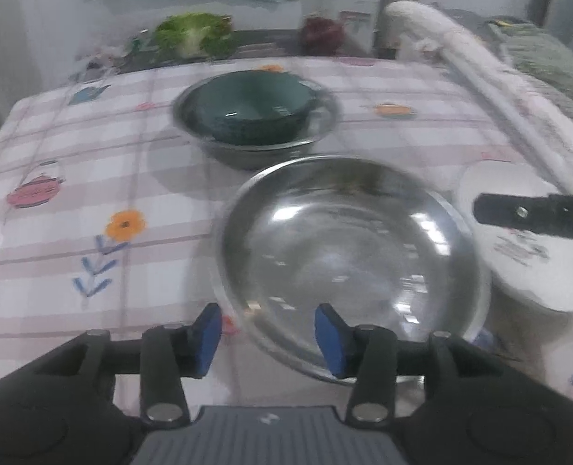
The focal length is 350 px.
Give an estimate of the distance between pixel 277,24 and pixel 177,274. Report lengths in m. 2.126
I need to know if pixel 486,142 is closer than 0.18 metres to the camera. Answer yes or no. no
How far do you reckon pixel 157,347 is from pixel 222,154? Report lengths in m. 0.244
Estimate the distance between the camera and pixel 222,154. Report lengths in m. 0.304
Depth comparison between pixel 126,24 and pixel 177,274: which is farther? pixel 126,24
Please report the distance between the lens and pixel 277,24. Report lengths in m. 1.903
Out of pixel 521,172 and pixel 157,347, which one is the farther away? pixel 521,172
